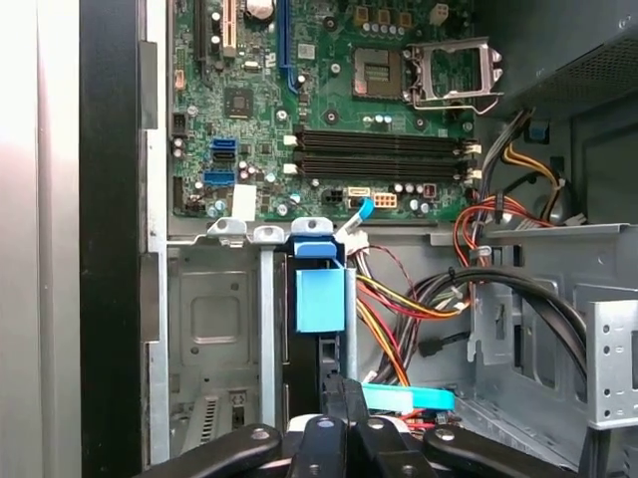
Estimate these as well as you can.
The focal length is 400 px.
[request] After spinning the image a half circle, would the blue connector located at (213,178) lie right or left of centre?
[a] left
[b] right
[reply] [b]
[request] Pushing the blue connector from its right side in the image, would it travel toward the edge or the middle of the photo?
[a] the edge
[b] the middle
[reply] [a]
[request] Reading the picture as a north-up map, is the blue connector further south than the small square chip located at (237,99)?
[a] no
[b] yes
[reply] [b]
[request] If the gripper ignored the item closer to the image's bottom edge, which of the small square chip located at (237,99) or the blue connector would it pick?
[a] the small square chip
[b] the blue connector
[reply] [a]
